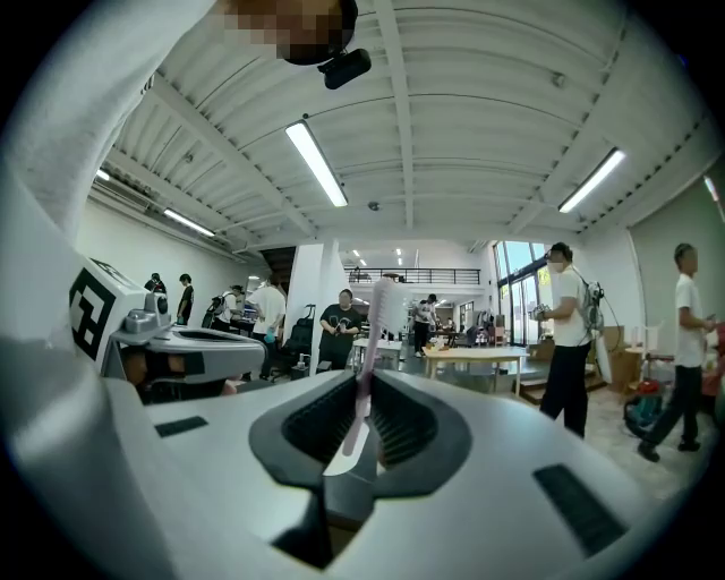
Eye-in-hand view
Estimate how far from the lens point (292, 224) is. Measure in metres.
That's 2.356 m.

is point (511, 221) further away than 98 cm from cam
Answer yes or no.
yes

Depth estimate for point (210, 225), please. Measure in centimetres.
Somewhere near 218.6 cm.

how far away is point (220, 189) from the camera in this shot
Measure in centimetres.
The depth is 156.2 cm.

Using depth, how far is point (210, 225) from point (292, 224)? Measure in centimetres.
It's about 151.3 cm.

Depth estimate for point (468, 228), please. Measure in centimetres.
Roughly 216.9 cm from the viewpoint.

